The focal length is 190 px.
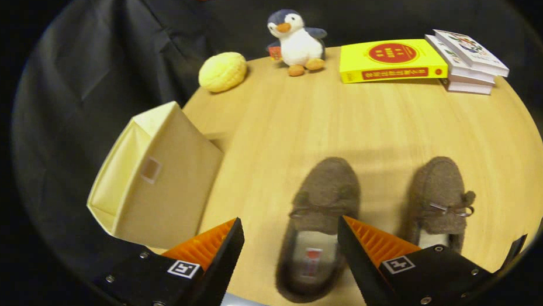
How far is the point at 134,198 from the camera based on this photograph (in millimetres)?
209

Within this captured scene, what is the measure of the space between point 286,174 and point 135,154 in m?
0.358

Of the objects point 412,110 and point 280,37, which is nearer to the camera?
point 412,110

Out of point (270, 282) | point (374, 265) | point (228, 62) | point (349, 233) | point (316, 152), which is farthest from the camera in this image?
point (228, 62)

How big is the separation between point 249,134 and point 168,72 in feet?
2.549

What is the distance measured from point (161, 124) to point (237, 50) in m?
0.696

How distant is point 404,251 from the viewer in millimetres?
76

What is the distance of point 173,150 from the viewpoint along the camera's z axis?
0.287m

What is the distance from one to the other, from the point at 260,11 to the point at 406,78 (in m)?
0.578

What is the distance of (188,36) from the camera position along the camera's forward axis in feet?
2.391

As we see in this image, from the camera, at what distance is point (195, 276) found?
6.6 cm

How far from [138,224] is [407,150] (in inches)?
17.24

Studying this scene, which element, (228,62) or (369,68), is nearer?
(369,68)

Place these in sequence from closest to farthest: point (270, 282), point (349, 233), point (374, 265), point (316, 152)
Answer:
point (374, 265)
point (349, 233)
point (270, 282)
point (316, 152)

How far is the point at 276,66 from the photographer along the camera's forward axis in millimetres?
549

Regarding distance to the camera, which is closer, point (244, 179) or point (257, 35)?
point (244, 179)

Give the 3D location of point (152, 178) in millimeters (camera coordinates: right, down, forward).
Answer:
(-177, 44, 243)

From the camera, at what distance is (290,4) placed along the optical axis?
46.2 cm

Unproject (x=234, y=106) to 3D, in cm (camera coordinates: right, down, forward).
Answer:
(-10.4, -14.6, 51.2)

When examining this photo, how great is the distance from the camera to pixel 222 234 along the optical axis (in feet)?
0.390

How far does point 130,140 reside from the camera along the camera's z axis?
0.362m

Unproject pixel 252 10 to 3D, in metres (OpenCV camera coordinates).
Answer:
(-0.090, -0.613, 0.528)

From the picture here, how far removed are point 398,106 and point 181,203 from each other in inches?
17.91
